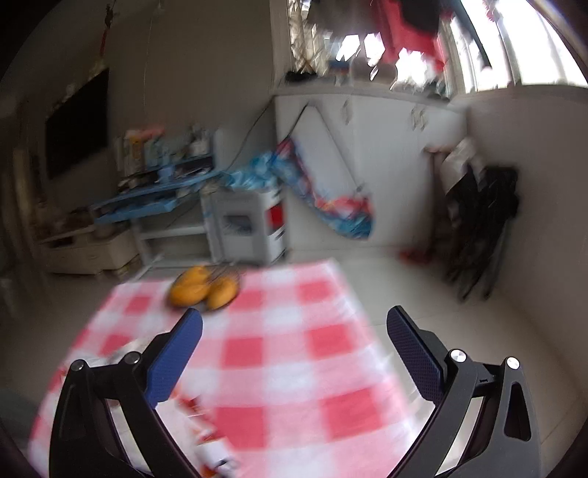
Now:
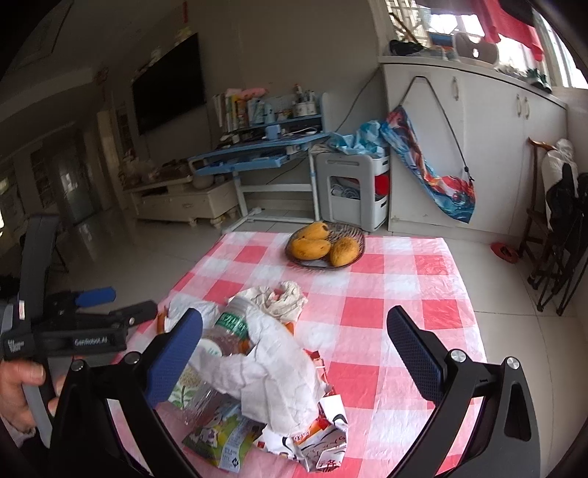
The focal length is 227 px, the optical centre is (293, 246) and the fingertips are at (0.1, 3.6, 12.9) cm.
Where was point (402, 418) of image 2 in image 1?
[301, 456]
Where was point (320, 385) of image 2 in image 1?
[199, 432]
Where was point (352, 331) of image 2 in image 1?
[234, 372]
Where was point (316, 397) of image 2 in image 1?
[191, 446]
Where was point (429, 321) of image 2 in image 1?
[316, 351]
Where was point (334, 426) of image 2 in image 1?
[220, 473]
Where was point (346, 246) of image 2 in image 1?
[220, 287]
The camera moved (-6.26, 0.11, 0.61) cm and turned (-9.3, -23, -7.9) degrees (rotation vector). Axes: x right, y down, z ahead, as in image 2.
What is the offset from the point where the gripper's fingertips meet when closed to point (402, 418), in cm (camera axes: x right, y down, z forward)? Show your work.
In image 1: (301, 456)
Lens distortion: too large to triangulate
Depth ≈ 15.1 cm
Right of the camera ≈ 10.5 cm
Down from the camera ≈ 16.6 cm
From the fingertips = (right, down, depth) − fingertips = (10.5, 16.6, 15.1) − (0.1, 3.6, 12.9) = (10.4, 13.0, 2.2) cm
Between the fingers? no
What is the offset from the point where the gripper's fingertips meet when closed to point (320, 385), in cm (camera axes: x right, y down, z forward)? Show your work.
In image 1: (199, 432)
Lens distortion: too large to triangulate
Depth ≈ 16.4 cm
Right of the camera ≈ 2.2 cm
Down from the camera ≈ 11.7 cm
From the fingertips = (right, down, depth) − fingertips = (2.2, 11.7, 16.4) − (0.1, 3.6, 12.9) = (2.1, 8.1, 3.5) cm
Between the fingers? no
